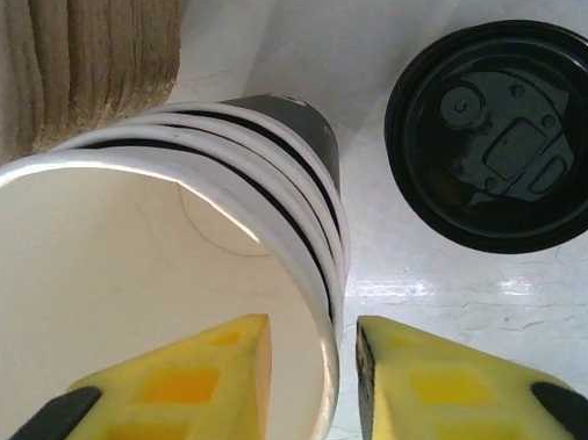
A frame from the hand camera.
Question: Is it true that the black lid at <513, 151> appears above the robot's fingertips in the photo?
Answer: Yes.

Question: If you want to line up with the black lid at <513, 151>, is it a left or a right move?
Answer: Right.

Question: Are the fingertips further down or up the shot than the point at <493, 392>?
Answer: Up.

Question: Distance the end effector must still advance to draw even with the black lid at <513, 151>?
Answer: 10.7 cm.

